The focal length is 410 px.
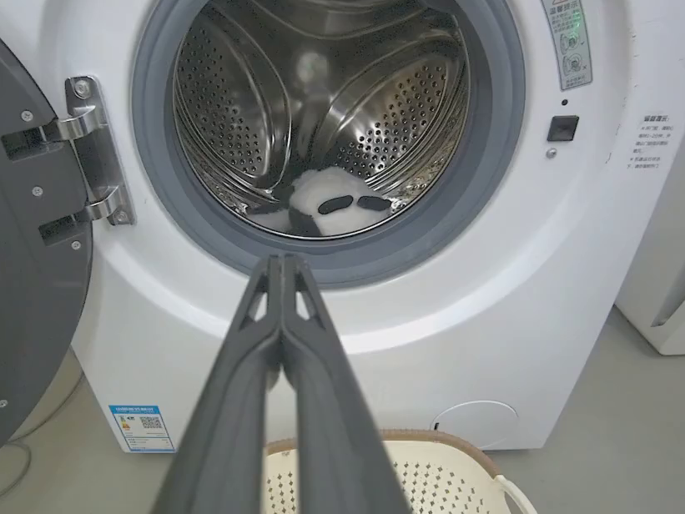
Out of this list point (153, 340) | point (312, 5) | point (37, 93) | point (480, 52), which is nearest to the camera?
point (37, 93)

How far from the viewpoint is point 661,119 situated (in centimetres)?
35.5

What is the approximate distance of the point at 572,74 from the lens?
0.35 m

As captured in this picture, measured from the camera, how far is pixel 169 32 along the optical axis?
0.30 meters

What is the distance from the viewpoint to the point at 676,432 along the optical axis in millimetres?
670

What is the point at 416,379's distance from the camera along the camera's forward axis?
0.51 m

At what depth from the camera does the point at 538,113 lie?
364mm

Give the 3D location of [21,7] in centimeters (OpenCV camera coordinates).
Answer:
(-23.6, -18.5, 25.9)

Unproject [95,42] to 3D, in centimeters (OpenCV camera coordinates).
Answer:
(-19.8, -17.3, 29.6)

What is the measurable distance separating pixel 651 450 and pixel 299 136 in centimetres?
74.0

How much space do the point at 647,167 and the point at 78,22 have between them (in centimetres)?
48.9

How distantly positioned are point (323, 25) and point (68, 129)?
1.584 feet

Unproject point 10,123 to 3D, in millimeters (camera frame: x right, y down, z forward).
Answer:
(-236, -95, 255)

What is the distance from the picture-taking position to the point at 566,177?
1.306 ft

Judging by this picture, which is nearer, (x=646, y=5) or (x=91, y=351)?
(x=646, y=5)

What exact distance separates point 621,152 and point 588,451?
0.48 meters

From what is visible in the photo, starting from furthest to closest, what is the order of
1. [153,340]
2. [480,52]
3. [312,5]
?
[312,5] > [153,340] > [480,52]

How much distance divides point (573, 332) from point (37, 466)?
2.511 ft

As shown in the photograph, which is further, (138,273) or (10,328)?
(138,273)

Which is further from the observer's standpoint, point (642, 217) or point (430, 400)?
point (430, 400)

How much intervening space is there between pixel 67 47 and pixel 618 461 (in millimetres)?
835

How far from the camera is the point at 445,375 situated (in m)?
0.51

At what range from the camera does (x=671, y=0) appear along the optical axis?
1.002 feet
